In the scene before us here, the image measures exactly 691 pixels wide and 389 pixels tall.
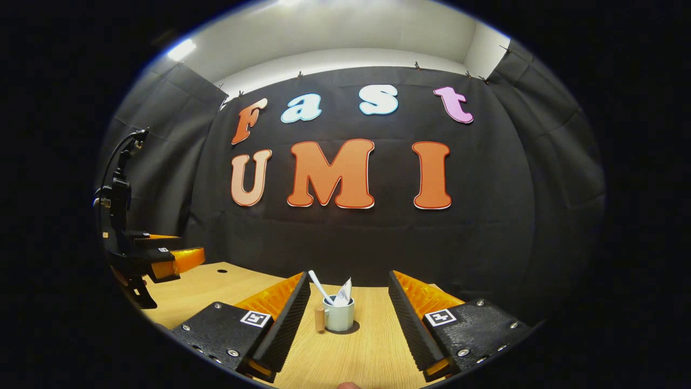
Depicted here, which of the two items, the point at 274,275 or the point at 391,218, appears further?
the point at 274,275

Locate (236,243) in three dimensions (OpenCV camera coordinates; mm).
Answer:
(-586, 260, 746)

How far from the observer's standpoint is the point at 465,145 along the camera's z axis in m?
0.539

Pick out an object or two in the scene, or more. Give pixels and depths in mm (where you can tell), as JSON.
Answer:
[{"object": "white toothbrush", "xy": [320, 287]}, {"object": "white toothpaste tube", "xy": [343, 293]}, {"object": "dark round coaster", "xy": [352, 328], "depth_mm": 293}]

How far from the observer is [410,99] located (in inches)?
23.99

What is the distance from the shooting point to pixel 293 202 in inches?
26.98

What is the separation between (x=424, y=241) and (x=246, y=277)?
713 mm

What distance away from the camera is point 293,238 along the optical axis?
67.6cm

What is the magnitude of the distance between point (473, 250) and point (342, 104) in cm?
88.5

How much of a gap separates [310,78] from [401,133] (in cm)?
68.7

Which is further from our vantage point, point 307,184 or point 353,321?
point 307,184

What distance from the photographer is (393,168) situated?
0.595 metres

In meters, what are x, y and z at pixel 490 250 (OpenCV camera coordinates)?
(0.561, 0.226, 0.476)

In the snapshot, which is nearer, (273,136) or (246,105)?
(273,136)

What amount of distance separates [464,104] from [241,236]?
1316 millimetres

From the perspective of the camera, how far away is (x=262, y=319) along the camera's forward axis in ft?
0.198

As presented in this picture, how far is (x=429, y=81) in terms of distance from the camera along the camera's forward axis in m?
0.598

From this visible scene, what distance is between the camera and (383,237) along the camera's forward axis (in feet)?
1.935
